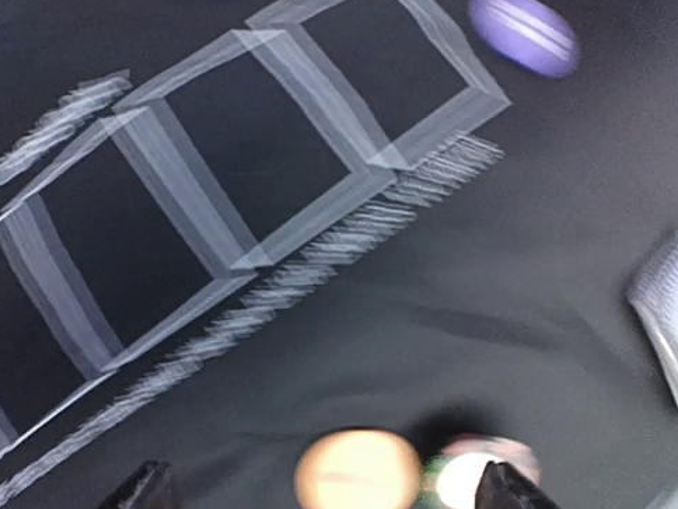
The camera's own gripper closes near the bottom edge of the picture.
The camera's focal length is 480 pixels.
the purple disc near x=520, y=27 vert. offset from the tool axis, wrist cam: Up 9.7 centimeters.
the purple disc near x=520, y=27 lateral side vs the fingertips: Right.
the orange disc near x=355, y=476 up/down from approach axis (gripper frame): Down 9.1 centimeters.
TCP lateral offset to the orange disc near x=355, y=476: Right 1.3 centimeters.
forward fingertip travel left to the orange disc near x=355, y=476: 7.2 centimeters.
